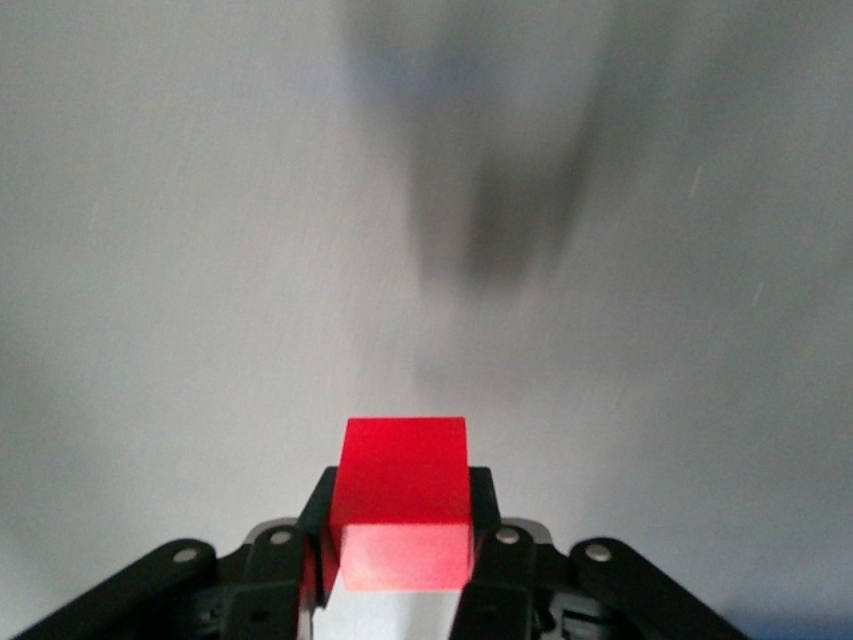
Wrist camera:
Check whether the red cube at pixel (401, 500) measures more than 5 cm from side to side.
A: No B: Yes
A
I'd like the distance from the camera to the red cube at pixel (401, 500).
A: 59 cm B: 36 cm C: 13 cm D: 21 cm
C
